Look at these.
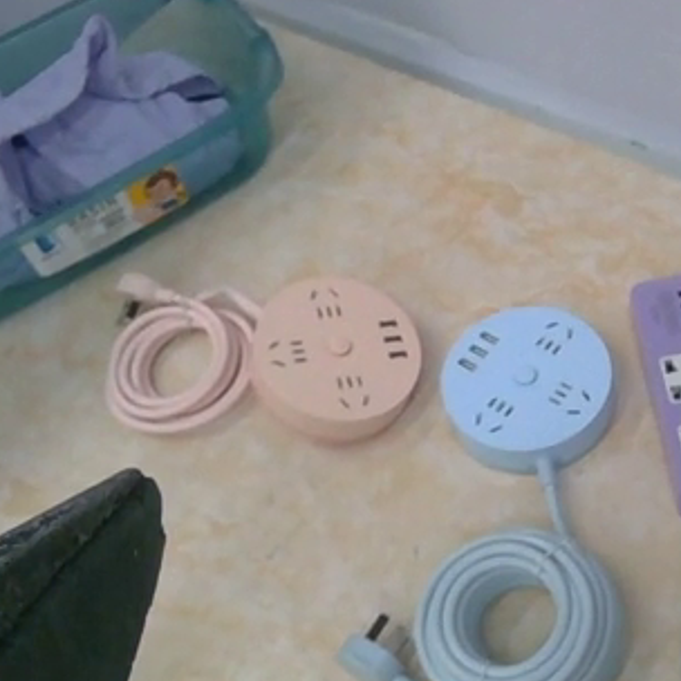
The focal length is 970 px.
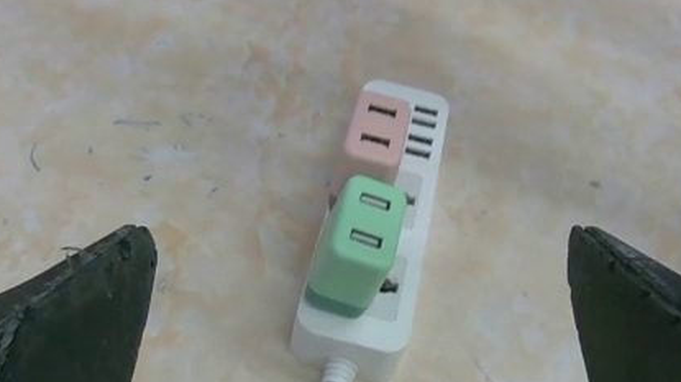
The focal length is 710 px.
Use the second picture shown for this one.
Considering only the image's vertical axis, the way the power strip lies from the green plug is down.
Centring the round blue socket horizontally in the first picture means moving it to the left.
